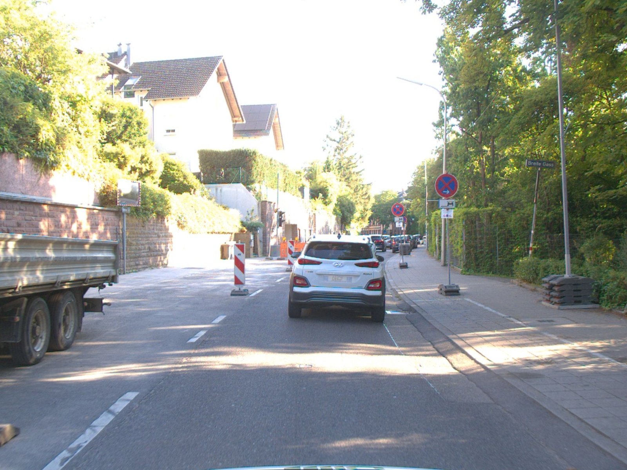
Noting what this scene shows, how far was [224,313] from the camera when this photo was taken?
40.3ft

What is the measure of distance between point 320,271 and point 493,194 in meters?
20.6

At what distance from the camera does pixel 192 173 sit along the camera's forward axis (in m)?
44.8

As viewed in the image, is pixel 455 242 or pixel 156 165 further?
pixel 156 165

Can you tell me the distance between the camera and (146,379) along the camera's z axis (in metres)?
6.60

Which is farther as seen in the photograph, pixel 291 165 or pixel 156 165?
pixel 291 165

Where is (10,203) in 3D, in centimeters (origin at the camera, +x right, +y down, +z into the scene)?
(-780, -78, 1611)

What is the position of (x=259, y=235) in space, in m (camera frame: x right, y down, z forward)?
(-3.95, 0.08, 46.01)

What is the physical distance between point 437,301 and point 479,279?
23.2 ft

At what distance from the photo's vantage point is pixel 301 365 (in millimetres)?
7587

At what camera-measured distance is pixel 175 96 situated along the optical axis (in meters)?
47.9

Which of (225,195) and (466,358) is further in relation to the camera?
(225,195)

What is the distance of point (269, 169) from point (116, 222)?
2821 centimetres

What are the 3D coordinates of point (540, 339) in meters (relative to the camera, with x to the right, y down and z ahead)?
(3.19, 1.40, 8.98)

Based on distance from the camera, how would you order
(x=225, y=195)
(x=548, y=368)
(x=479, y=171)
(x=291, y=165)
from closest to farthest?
1. (x=548, y=368)
2. (x=479, y=171)
3. (x=225, y=195)
4. (x=291, y=165)

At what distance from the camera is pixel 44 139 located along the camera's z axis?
19.0m

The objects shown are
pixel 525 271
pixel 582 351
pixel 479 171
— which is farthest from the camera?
pixel 479 171

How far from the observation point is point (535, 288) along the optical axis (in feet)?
54.1

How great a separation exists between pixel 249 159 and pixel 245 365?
40.7 meters

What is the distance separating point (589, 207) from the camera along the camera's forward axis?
29.6 metres

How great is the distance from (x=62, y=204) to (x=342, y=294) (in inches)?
450

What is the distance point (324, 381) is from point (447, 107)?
89.5ft

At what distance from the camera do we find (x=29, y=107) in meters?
18.5
